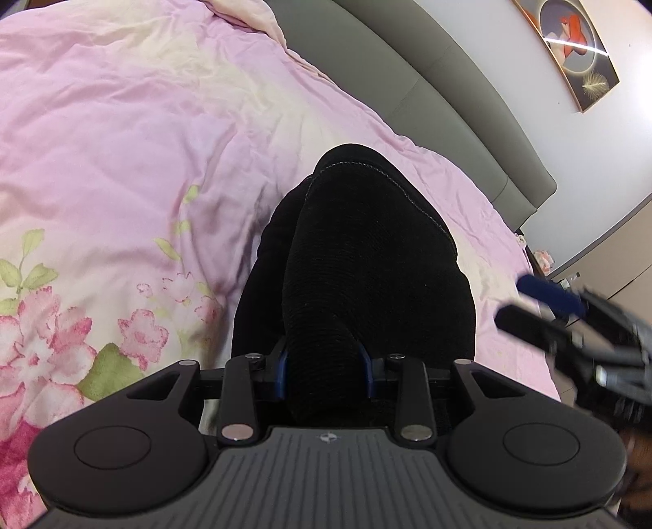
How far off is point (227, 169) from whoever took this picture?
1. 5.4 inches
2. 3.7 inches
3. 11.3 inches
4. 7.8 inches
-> 3
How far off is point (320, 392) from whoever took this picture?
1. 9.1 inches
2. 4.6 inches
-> 2
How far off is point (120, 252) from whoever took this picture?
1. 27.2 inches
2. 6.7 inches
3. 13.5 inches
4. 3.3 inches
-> 2
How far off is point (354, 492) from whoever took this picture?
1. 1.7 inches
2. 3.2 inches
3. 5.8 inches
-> 1
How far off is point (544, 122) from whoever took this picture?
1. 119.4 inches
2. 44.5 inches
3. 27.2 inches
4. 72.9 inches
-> 2
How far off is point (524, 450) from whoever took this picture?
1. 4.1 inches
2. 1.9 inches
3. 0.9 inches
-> 2
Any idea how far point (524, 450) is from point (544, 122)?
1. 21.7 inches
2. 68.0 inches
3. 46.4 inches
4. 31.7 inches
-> 2
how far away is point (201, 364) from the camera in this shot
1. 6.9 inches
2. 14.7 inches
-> 1
